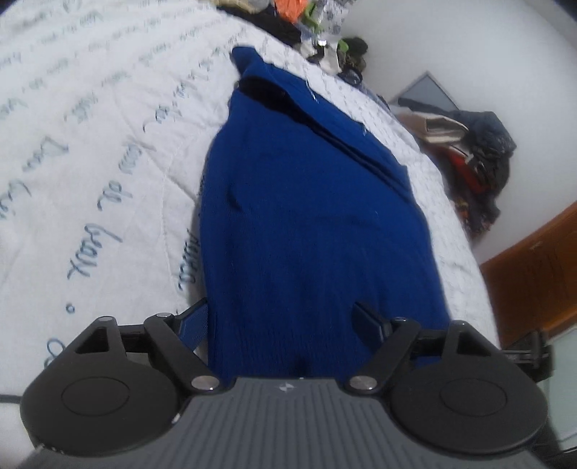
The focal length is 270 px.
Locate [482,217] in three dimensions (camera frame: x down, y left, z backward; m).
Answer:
(-0.194, -1.527, -1.662)

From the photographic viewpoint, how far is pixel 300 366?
0.169m

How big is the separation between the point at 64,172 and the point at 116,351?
0.132 meters

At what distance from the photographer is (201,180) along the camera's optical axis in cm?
20.2

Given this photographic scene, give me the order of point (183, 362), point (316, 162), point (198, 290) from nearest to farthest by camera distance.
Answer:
1. point (183, 362)
2. point (198, 290)
3. point (316, 162)

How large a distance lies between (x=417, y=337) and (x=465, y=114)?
221.8cm

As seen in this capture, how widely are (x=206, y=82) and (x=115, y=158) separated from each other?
18.3cm

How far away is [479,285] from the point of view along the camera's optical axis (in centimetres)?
63.5

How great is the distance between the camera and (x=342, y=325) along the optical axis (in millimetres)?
212

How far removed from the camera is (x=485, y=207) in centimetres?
162.3

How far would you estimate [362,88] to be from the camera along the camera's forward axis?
100.5cm

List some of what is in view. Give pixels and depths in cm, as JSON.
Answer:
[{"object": "white bed cover", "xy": [90, 162], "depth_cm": 14.3}]

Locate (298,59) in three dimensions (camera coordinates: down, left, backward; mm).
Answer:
(-507, -39, -623)

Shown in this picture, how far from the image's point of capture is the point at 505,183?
159.4 centimetres

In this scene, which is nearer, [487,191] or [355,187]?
[355,187]

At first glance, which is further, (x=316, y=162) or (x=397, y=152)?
(x=397, y=152)

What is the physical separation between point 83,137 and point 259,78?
0.239 metres

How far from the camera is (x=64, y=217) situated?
118 millimetres
